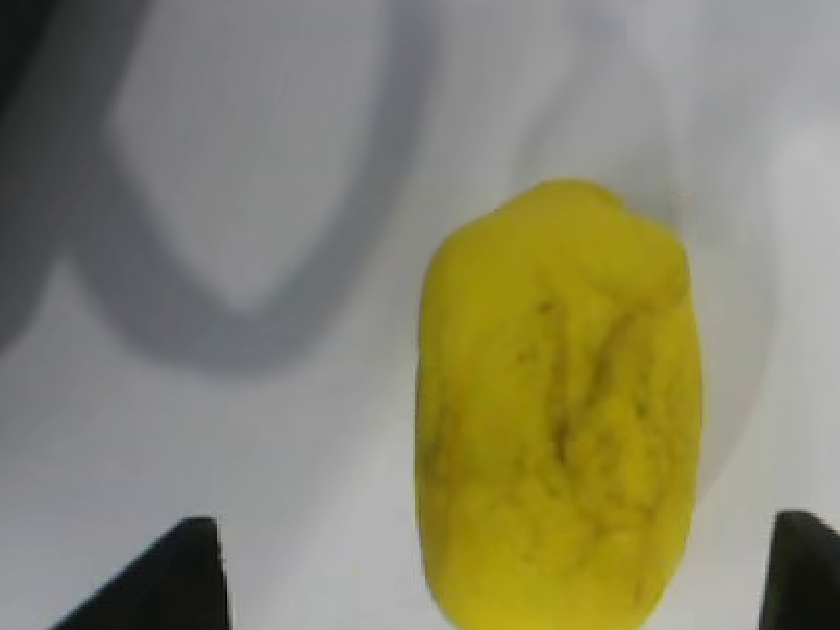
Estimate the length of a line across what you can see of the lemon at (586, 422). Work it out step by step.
True size ≈ 4.0 cm
Opposite edges: (418, 414), (701, 429)
Size in the image = √((701 − 418)² + (429 − 414)²) = 283 px
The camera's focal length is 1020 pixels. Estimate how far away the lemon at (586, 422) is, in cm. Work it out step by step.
Depth = focal length × true size ÷ size in the image = 1020 × 4.0 ÷ 283 = 14.4 cm
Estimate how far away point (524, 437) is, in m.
0.136
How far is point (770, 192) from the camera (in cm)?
16.7
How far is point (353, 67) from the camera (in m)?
0.183
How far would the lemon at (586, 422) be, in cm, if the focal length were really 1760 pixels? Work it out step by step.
Depth = focal length × true size ÷ size in the image = 1760 × 4.0 ÷ 283 = 24.9 cm
